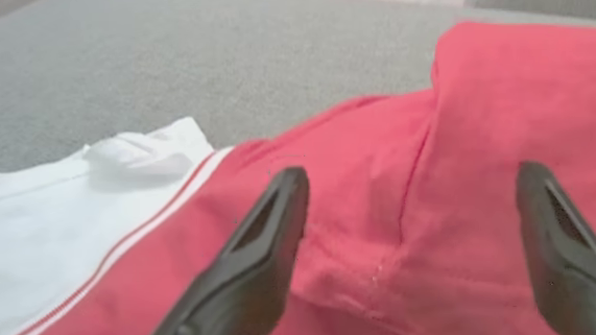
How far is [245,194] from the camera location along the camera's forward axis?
0.176 meters

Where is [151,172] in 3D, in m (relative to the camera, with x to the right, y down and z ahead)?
(-0.063, 0.002, 0.247)

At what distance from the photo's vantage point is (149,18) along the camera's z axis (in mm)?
425

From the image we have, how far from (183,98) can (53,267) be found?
11.6 centimetres

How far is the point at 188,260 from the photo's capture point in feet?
0.589

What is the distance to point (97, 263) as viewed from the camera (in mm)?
220

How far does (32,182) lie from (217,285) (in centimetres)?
22.5

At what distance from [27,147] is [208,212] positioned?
170 millimetres

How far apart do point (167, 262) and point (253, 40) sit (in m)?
0.205

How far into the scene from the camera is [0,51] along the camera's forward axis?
1.449 feet

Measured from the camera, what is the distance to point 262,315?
8.5 cm

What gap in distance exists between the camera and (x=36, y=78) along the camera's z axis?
37.9 cm

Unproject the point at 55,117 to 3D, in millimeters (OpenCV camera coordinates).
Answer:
(-136, -29, 327)

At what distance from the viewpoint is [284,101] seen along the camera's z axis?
279 mm

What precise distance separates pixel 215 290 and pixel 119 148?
0.194 metres

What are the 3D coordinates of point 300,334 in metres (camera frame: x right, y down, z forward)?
(0.001, 0.046, 0.147)

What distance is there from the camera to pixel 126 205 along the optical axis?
0.790 ft
